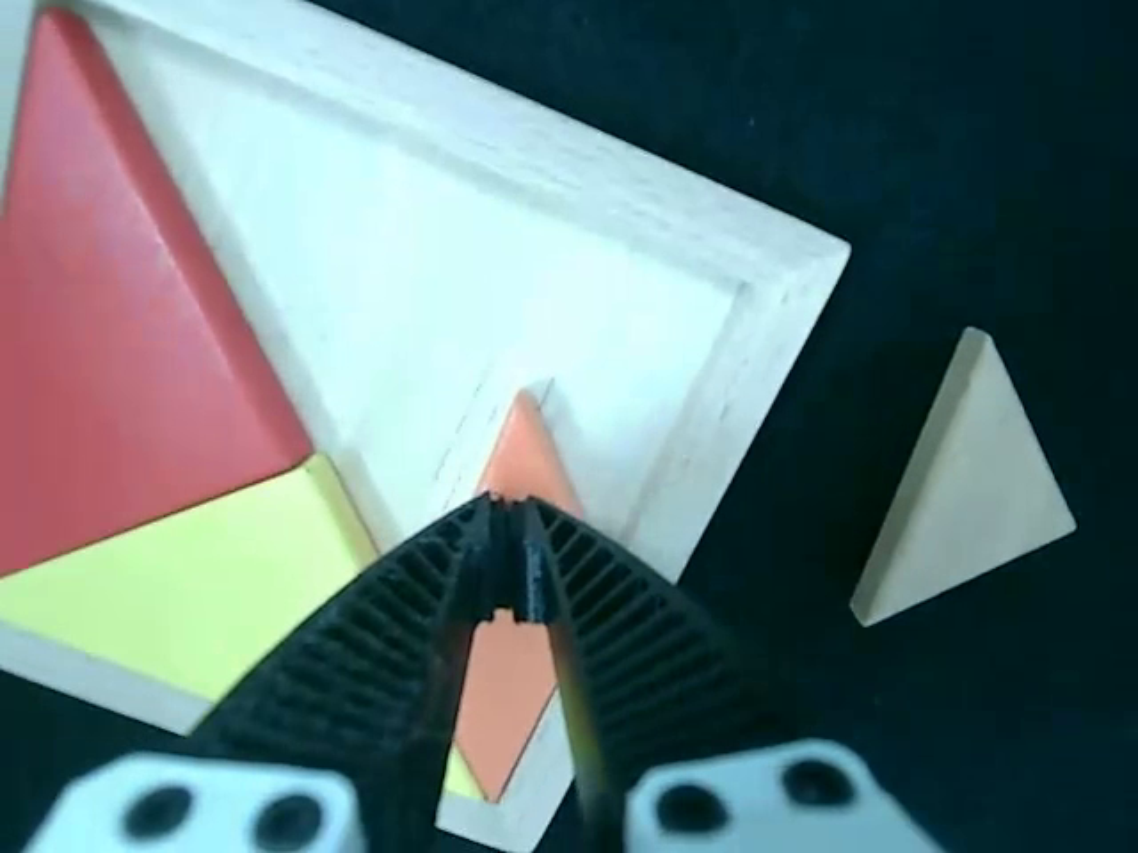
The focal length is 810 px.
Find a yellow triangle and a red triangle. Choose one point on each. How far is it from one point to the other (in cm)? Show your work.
Yellow triangle: pixel (198, 587), depth ≈ 13.1 cm
Red triangle: pixel (127, 336), depth ≈ 11.8 cm
Offset across the image ≈ 3.9 cm
Depth offset = 13.1 - 11.8 = 1.3 cm
Distance = sqrt(offset across the image^2 + depth offset^2) = sqrt(3.9^2 + 1.3^2) = 4.1 cm
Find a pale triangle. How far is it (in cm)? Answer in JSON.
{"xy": [968, 480], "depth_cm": 11.9}
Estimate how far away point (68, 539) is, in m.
0.13
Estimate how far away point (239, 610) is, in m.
0.13
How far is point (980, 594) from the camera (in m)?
0.13
